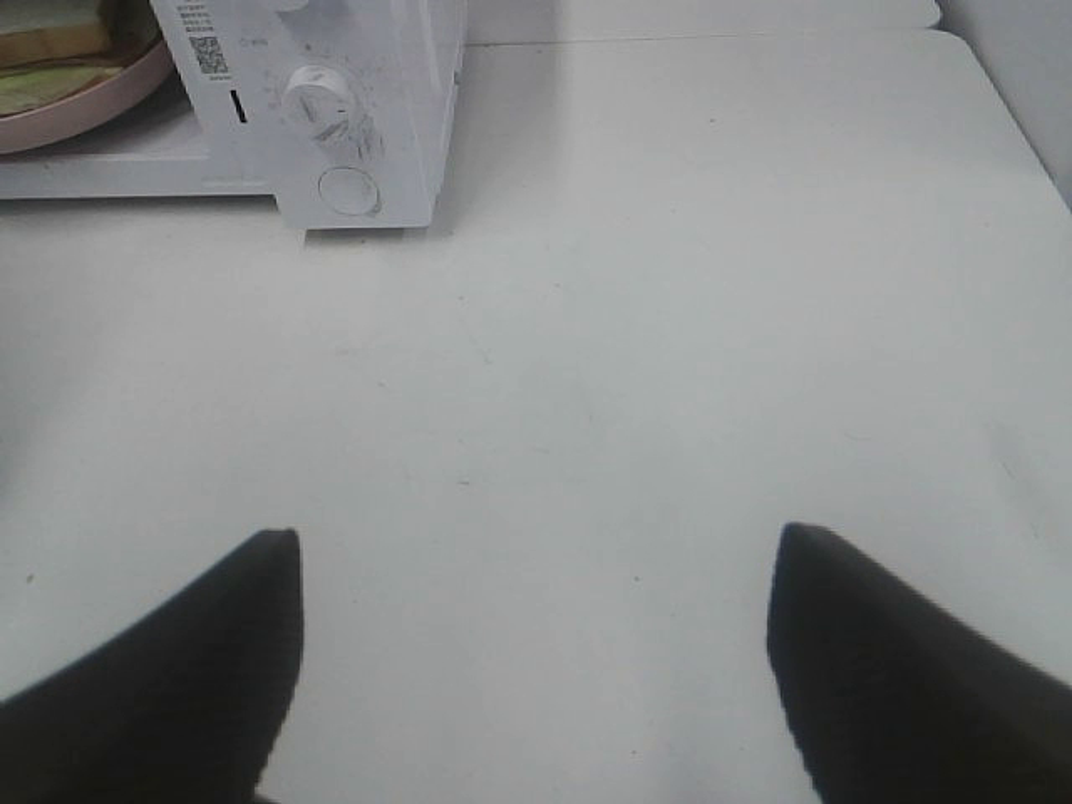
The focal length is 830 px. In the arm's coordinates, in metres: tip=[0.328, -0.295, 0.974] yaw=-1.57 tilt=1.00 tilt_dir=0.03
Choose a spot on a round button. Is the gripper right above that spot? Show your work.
Round button: at (347, 191)
Spot straight below the gripper: below the image
Error right in the image ≈ -0.114 m
Error up in the image ≈ 0.336 m
Image right, in the arm's axes = (cos(yaw), sin(yaw)) = (cos(-1.57), sin(-1.57)) = (0.001, -1.000)
Image up, in the arm's axes = (-sin(yaw), cos(yaw)) = (1.000, 0.001)
Move = error right × image right + error up × image up = -0.114 × (0.001, -1.000) + 0.336 × (1.000, 0.001) = (0.336, 0.114) m
Goal = tip + move = (0.328, -0.295) + (0.336, 0.114) = (0.664, -0.181) m
Length of the move = √(0.336² + 0.114²) = 0.355 m
Lined up (within 0.02 m)? 0.355 ≥ 0.02, so no
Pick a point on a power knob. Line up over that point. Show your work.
Power knob: at (319, 96)
Spot straight below the gripper: below the image
Error right in the image ≈ -0.112 m
Error up in the image ≈ 0.325 m
Image right, in the arm's axes = (cos(yaw), sin(yaw)) = (cos(-1.57), sin(-1.57)) = (0.001, -1.000)
Image up, in the arm's axes = (-sin(yaw), cos(yaw)) = (1.000, 0.001)
Move = error right × image right + error up × image up = -0.112 × (0.001, -1.000) + 0.325 × (1.000, 0.001) = (0.325, 0.112) m
Goal = tip + move = (0.328, -0.295) + (0.325, 0.112) = (0.653, -0.183) m
Length of the move = √(0.325² + 0.112²) = 0.344 m
Lined up before the move (within 0.02 m)? 0.344 ≥ 0.02, so no
